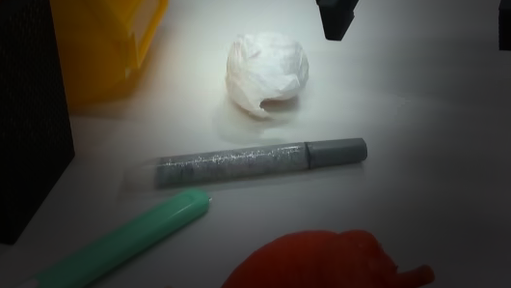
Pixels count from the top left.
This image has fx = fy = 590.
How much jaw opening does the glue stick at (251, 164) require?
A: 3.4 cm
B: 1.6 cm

B: 1.6 cm

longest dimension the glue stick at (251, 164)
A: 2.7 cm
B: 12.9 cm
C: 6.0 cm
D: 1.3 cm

B: 12.9 cm

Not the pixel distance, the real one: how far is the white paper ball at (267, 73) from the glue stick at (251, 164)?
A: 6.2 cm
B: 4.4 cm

A: 6.2 cm

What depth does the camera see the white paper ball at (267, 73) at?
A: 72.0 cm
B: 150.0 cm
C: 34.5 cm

C: 34.5 cm

